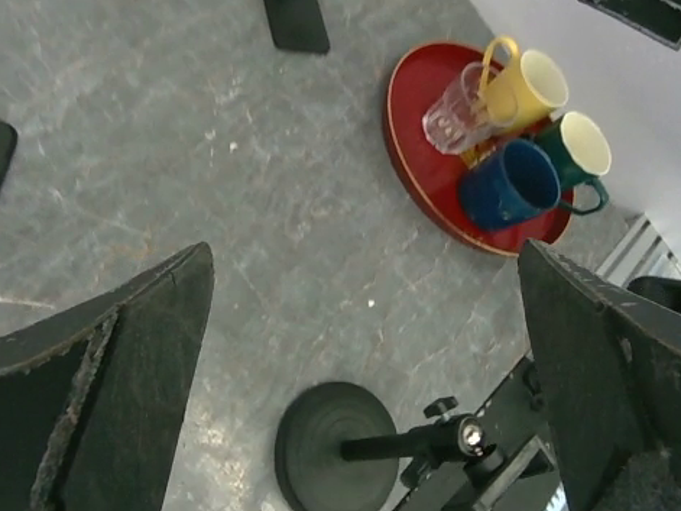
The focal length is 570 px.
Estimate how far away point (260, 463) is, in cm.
44.2
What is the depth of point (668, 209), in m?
0.842
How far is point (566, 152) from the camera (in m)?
0.644
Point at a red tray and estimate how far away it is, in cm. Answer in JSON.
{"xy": [428, 172], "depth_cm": 66.9}
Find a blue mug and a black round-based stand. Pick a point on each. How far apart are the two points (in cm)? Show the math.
Blue mug: pixel (512, 196), depth ≈ 60.6 cm
Black round-based stand: pixel (326, 485), depth ≈ 44.5 cm
Gap in the image plane ≈ 29.1 cm
Depth gap = 60.6 − 44.5 = 16.1 cm
Distance = √(gap in the image plane² + depth gap²) = √(29.1² + 16.1²) = 33.3 cm
